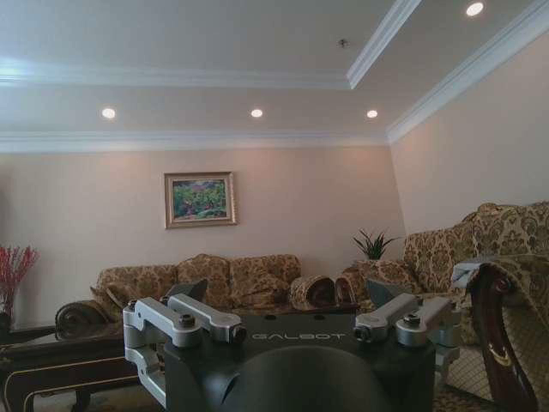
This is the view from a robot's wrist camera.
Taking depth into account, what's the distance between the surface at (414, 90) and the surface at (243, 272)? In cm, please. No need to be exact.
Around 266 cm, point to point.
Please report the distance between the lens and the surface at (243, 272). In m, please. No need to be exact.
About 3.41 m.
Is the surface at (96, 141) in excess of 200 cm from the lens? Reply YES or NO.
YES
